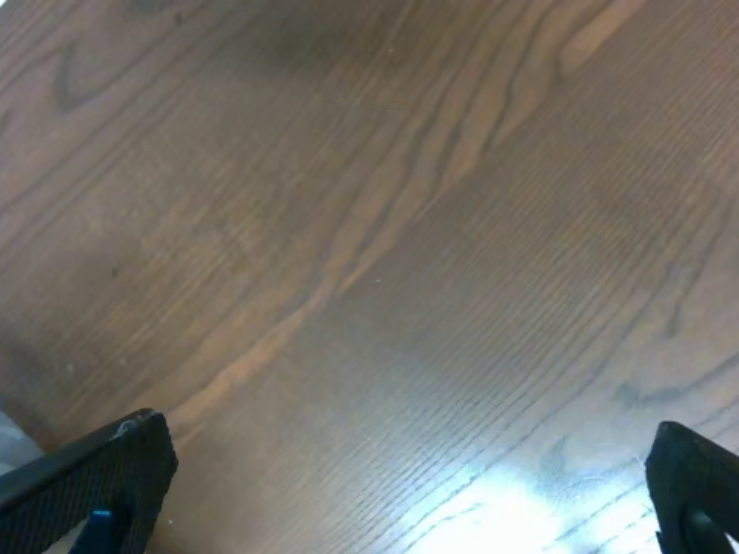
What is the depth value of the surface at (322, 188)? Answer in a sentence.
From the viewpoint of this photo, the surface at (322, 188) is 14 in away.
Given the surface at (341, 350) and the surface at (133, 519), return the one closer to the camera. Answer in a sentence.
Of the surface at (341, 350) and the surface at (133, 519), nearest the camera position is the surface at (133, 519).
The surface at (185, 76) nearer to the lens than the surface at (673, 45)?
no
